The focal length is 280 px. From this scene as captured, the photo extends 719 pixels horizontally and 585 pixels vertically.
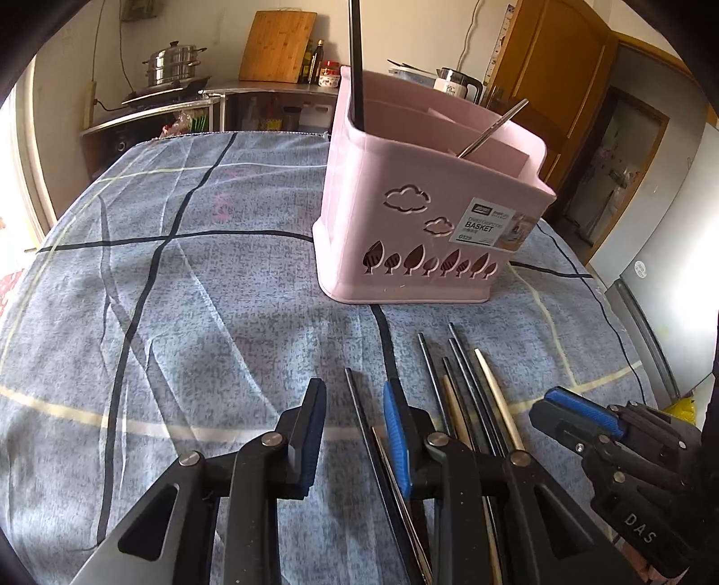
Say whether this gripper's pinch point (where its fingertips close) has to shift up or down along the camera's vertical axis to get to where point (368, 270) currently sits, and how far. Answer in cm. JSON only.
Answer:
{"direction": "up", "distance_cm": 6.3}

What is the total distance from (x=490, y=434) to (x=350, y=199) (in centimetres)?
15.6

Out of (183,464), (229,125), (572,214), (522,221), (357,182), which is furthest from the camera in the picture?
(572,214)

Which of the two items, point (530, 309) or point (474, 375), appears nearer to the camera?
point (474, 375)

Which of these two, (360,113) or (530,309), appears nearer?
(360,113)

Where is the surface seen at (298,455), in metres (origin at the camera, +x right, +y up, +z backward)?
(-0.017, -0.042, -0.074)

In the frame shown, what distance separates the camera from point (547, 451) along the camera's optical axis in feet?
0.46

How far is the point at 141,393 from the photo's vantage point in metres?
0.11

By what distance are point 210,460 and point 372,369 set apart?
10.5 cm

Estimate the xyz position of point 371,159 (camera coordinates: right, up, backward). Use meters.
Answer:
(0.007, 0.071, -0.113)

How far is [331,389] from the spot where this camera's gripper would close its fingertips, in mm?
18

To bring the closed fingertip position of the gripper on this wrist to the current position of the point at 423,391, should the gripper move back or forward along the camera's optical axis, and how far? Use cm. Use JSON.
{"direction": "forward", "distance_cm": 2.2}

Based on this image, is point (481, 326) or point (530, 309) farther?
point (530, 309)

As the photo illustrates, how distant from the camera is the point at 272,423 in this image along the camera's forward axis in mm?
124

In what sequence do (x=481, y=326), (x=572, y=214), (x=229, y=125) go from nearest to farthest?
(x=481, y=326) < (x=229, y=125) < (x=572, y=214)

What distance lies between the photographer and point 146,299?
14.6cm

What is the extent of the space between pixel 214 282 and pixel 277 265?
47mm

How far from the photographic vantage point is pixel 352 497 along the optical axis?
0.11 metres

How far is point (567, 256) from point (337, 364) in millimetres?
403

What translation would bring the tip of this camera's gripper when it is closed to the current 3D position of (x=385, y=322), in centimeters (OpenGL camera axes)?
(1.9, 3.0, -4.7)

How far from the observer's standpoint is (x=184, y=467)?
0.197 ft

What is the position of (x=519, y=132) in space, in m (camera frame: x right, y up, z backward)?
(0.133, 0.148, -0.159)

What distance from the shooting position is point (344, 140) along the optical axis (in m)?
0.13

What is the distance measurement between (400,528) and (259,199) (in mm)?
275

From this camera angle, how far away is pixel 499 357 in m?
0.18

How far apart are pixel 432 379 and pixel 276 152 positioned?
13.57 inches

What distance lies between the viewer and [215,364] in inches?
5.30
